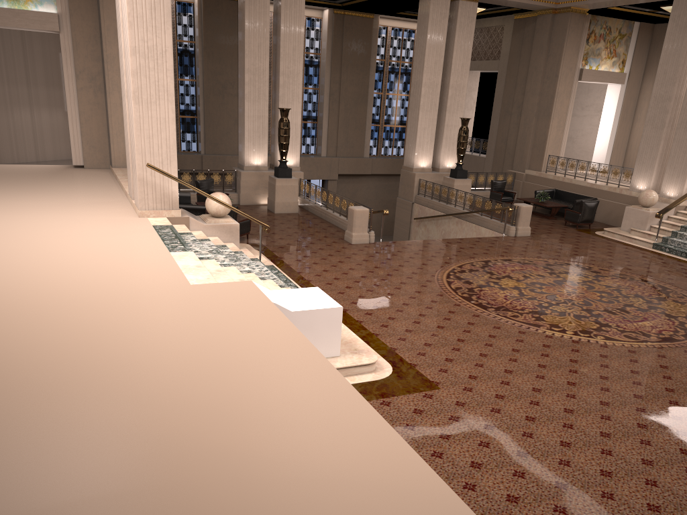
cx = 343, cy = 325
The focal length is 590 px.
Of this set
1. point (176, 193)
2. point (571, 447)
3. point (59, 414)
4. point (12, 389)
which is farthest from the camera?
point (176, 193)

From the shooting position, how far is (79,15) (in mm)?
14465

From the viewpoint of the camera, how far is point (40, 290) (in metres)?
6.69

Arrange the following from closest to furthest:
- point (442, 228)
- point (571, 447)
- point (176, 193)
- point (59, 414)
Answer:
1. point (59, 414)
2. point (571, 447)
3. point (176, 193)
4. point (442, 228)

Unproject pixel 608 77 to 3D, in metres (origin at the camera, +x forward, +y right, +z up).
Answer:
(21.61, 9.68, 9.07)

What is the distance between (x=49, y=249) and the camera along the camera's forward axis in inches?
325

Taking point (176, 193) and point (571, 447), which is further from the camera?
point (176, 193)

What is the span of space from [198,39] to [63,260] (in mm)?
17134

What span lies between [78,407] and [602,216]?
58.4ft

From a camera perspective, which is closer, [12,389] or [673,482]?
[12,389]

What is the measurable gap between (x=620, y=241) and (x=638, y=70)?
10.3m

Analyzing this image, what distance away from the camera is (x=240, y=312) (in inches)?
253

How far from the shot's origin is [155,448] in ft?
12.9

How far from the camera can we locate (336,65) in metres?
24.2

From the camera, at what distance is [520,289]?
11275 millimetres

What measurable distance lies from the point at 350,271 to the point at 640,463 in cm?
684

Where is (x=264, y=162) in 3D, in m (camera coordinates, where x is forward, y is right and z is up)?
(17.63, -2.35, 4.86)

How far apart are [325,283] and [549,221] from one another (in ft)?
33.3

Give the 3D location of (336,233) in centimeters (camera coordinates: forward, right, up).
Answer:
(1473, -18, 228)

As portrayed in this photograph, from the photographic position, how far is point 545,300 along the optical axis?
10706 millimetres

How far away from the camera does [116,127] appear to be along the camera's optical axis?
49.3 feet

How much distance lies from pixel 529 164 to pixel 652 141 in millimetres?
5254

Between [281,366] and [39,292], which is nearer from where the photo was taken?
[281,366]
